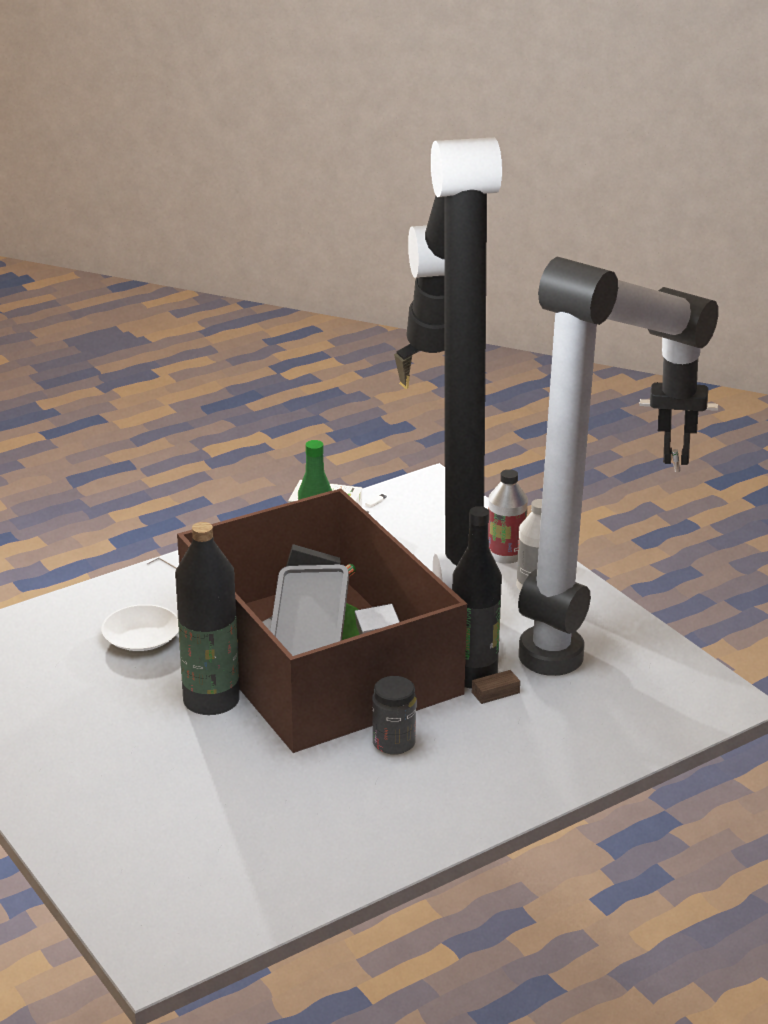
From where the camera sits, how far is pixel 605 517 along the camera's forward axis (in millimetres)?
4999

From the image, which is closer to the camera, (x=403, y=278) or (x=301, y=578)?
(x=301, y=578)

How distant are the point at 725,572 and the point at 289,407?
1.475m

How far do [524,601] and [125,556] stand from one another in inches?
83.41

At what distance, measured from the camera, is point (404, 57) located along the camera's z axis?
5.561 metres

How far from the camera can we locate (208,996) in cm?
348.6

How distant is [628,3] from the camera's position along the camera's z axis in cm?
521.8

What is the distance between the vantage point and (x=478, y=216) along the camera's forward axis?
2715mm

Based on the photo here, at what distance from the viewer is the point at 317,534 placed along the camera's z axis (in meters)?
3.104

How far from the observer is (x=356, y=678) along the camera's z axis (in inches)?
108.30

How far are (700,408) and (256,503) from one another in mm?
2202

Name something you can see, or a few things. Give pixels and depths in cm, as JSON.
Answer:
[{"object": "bottle", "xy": [479, 598], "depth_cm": 281.0}]

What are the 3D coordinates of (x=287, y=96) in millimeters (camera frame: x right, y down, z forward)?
(-302, -1299, 5776)

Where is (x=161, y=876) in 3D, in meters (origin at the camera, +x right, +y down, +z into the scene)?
(-0.304, 0.498, 2.523)

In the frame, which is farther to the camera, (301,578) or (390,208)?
(390,208)

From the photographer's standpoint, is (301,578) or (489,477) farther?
(489,477)

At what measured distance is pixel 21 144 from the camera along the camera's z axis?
20.516ft

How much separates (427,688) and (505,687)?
12.6 centimetres
